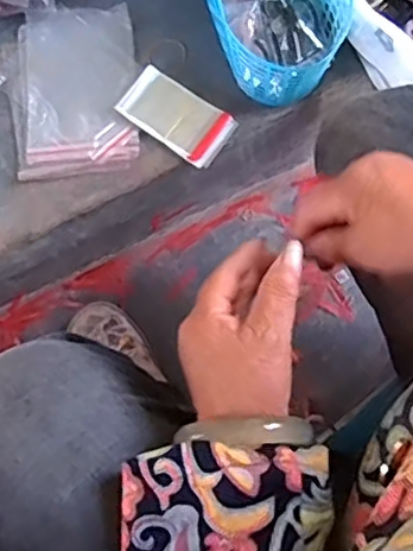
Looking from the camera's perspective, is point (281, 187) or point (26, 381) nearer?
point (26, 381)

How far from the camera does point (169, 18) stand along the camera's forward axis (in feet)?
2.502

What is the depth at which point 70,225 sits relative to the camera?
2.448ft

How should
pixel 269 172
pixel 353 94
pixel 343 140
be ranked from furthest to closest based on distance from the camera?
pixel 269 172 > pixel 353 94 > pixel 343 140

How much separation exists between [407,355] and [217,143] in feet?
1.038

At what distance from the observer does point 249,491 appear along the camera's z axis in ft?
1.131

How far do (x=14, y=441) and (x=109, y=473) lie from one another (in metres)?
0.054

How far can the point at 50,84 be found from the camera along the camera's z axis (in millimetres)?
751

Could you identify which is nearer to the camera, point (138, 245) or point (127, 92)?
point (127, 92)

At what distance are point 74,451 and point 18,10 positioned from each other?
1.808 ft

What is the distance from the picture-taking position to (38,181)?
73.8 centimetres

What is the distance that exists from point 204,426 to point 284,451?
0.044 m

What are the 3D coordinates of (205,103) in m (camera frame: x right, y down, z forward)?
(-0.001, -0.190, 0.730)

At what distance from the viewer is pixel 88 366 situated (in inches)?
16.86

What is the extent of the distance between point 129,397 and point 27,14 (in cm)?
52.2

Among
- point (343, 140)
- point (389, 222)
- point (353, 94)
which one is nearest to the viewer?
point (389, 222)

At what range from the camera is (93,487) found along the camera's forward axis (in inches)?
15.37

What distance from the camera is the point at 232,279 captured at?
16.23 inches

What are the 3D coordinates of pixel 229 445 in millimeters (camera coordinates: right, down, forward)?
(13, 84, 358)

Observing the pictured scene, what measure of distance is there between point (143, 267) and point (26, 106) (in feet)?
0.858

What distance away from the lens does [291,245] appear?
0.393 metres

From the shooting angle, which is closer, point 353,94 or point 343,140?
point 343,140

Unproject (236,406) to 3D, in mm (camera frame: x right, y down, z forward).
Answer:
(17, 67, 368)
